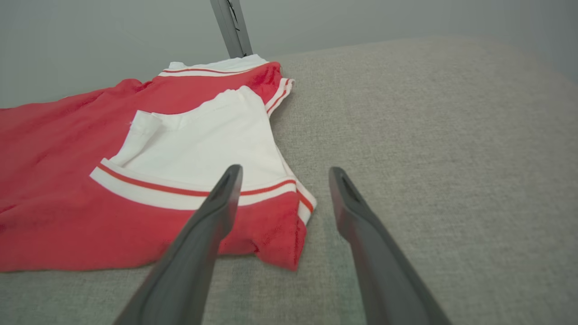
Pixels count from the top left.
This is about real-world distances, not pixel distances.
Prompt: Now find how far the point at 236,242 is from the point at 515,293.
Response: about 14.0 centimetres

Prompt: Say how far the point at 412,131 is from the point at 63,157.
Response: about 30.1 centimetres

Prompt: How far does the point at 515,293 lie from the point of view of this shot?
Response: about 9.8 centimetres

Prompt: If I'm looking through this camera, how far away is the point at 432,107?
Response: about 18.6 centimetres

